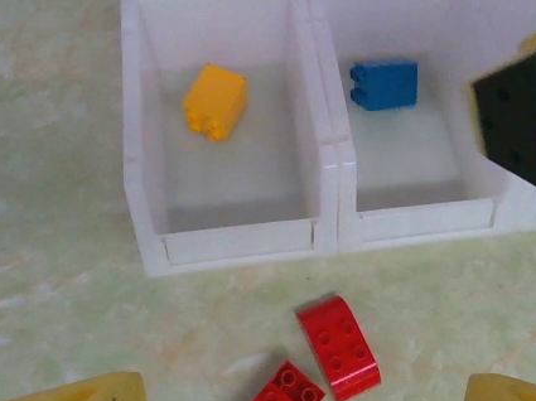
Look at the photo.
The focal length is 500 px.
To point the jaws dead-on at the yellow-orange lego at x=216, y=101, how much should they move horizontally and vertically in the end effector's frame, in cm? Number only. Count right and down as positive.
-6.4, 2.9
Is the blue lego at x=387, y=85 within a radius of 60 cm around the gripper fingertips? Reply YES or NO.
YES.
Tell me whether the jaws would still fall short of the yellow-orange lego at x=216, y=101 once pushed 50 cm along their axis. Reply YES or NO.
NO.
